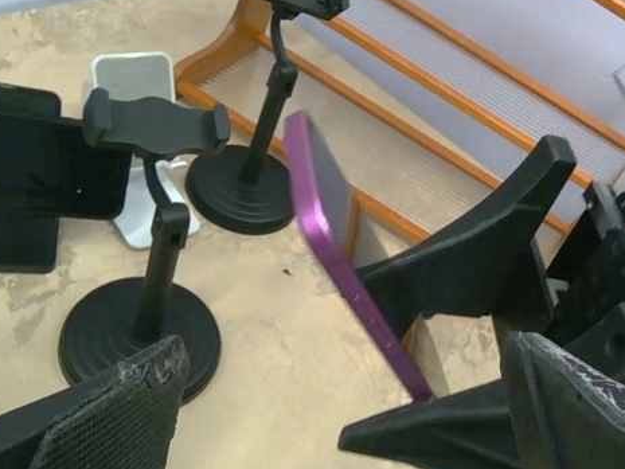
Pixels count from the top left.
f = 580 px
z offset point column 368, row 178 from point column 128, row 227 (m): 0.162
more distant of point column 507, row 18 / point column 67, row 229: point column 507, row 18
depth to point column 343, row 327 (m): 0.521
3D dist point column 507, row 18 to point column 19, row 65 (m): 0.561
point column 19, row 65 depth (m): 0.611
